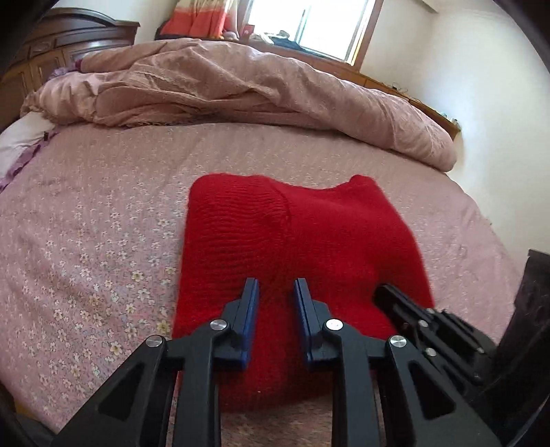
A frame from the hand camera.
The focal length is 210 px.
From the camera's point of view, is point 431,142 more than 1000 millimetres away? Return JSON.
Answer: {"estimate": false}
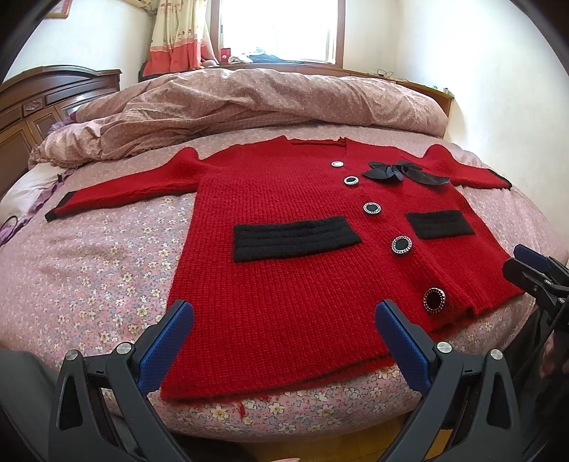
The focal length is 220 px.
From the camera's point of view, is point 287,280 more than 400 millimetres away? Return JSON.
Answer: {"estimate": false}
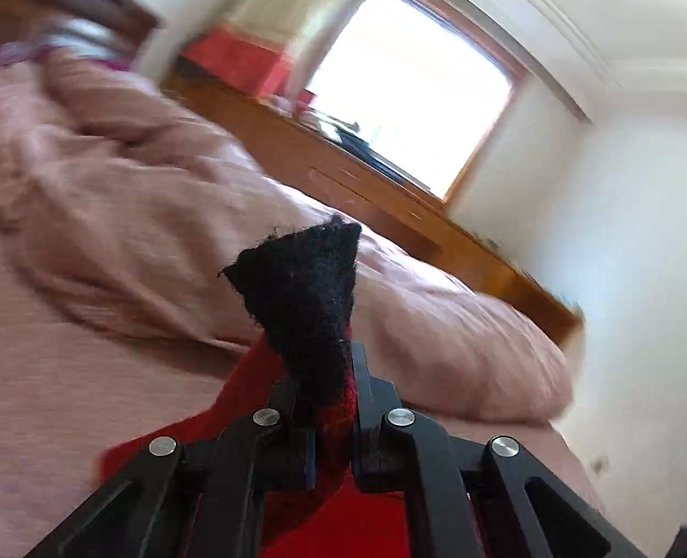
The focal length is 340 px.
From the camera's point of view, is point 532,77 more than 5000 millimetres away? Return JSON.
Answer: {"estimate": false}
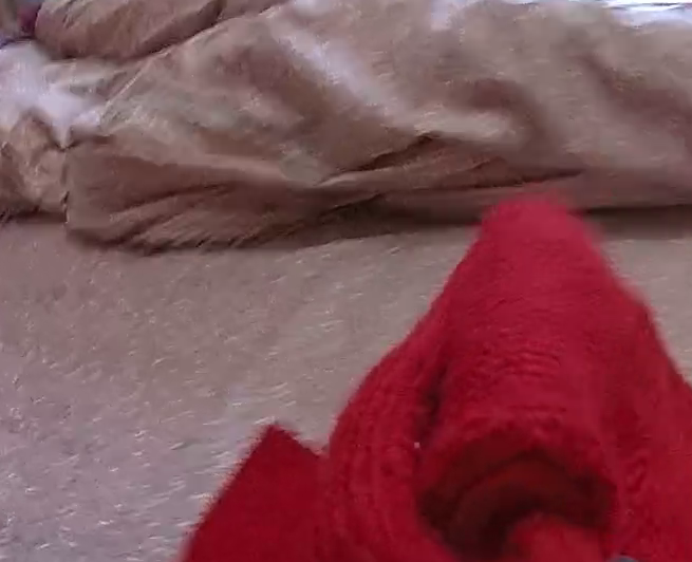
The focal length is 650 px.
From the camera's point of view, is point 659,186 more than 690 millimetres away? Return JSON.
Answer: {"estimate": false}
